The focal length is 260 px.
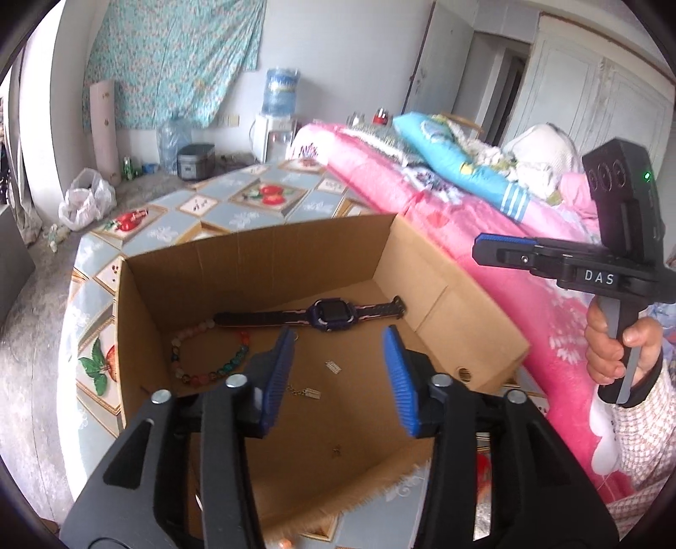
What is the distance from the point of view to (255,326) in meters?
0.27

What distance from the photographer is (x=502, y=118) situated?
249.4cm

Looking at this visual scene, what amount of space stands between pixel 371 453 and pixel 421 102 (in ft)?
9.55

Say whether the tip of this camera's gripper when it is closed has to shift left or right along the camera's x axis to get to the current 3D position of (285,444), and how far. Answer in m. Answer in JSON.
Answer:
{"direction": "left", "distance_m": 0.048}

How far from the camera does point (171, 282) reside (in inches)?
8.05

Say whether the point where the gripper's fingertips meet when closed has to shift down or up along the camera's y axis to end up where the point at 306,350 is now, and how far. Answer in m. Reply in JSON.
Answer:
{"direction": "down", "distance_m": 0.053}

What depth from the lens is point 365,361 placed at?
0.27 m

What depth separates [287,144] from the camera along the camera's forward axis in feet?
5.97

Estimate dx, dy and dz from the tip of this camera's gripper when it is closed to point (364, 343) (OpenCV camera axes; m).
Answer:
(0.028, 0.051, 0.159)

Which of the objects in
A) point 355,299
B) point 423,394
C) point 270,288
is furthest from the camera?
point 355,299

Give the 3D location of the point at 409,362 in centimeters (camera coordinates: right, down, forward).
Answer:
(2.5, 3.3, 8.6)

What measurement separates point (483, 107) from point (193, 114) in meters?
3.40

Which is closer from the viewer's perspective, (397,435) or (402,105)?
(397,435)

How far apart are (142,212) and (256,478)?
1.541ft

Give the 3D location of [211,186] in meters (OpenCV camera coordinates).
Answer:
(-0.275, -0.177, 0.488)

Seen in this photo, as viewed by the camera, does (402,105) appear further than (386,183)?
Yes

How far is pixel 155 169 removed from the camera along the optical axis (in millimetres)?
1461

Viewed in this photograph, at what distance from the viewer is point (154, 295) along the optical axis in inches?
7.83

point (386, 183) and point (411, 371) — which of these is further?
point (386, 183)

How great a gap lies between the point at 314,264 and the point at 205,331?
0.14 m

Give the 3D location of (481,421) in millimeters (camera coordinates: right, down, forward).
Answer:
(43, 47, 61)

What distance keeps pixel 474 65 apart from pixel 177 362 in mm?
3650

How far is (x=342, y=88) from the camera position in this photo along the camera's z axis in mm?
1849

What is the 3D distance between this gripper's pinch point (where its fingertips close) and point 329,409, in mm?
137

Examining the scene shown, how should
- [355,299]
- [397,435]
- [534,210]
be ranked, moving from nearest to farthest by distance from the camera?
[397,435] < [355,299] < [534,210]

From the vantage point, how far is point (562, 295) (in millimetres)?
404

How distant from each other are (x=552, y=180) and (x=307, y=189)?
92.6 centimetres
